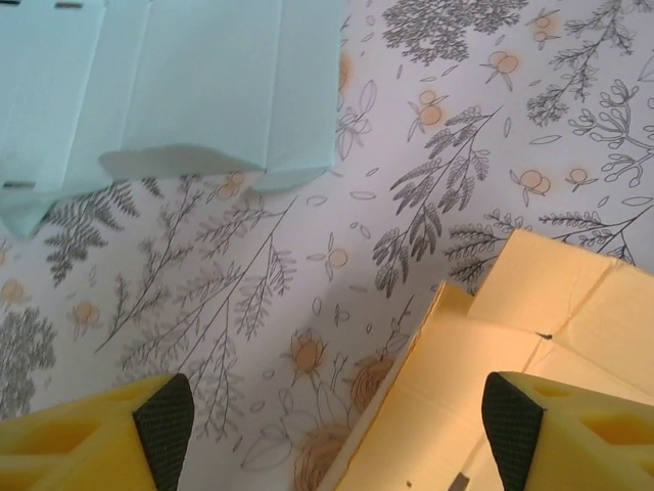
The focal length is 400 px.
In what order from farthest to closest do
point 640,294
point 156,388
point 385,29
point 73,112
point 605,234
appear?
point 73,112, point 385,29, point 605,234, point 640,294, point 156,388

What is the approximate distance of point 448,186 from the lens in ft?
0.642

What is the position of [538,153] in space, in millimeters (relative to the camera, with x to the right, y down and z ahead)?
(100, -44, 190)

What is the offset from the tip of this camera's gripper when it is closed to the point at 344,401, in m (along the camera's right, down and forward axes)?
(0.005, 0.036, 0.086)

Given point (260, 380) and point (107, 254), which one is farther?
point (107, 254)

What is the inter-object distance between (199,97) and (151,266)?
0.109 m

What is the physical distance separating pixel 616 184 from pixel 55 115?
0.339m

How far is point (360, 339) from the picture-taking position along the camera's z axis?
18.6 centimetres

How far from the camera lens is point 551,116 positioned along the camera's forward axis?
193mm

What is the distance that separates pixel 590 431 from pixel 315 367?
132mm

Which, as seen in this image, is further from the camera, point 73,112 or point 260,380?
point 73,112

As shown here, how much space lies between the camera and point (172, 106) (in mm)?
252

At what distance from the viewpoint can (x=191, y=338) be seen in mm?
205

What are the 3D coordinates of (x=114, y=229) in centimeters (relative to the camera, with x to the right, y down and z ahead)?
(-12.8, -1.0, 23.6)

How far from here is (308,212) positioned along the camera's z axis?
0.210 metres

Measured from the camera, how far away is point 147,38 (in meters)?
0.274

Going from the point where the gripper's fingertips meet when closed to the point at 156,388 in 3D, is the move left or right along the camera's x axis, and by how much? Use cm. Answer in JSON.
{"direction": "left", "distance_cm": 3.8}

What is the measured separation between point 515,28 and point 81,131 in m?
0.275

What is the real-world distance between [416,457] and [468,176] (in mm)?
128

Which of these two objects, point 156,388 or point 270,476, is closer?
point 156,388

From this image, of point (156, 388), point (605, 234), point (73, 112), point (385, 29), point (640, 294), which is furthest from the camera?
point (73, 112)

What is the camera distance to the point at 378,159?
20.8cm

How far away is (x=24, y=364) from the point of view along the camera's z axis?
224 mm

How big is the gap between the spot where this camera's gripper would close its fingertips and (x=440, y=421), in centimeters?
8.2

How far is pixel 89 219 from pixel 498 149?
0.237m

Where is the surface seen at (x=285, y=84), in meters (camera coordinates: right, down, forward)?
(-0.026, -0.095, 0.234)

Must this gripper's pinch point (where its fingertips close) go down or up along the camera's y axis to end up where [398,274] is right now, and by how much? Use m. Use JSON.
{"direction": "up", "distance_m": 0.021}
